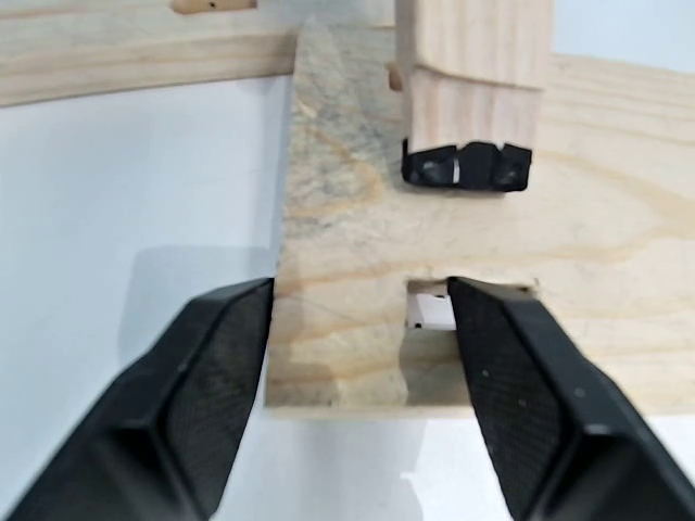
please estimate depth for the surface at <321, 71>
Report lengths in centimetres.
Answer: Measured from the camera, the surface at <321, 71> is 14.0cm away.
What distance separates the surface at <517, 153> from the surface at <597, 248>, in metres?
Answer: The segment joining the surface at <517, 153> and the surface at <597, 248> has a length of 0.042m.
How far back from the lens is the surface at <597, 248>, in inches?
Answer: The surface at <597, 248> is at a depth of 4.4in.
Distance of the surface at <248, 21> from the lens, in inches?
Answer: From the lens, the surface at <248, 21> is about 6.0in away.
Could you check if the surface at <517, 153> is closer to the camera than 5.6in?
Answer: Yes.
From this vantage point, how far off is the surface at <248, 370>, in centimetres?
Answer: The surface at <248, 370> is at a depth of 8.0cm.
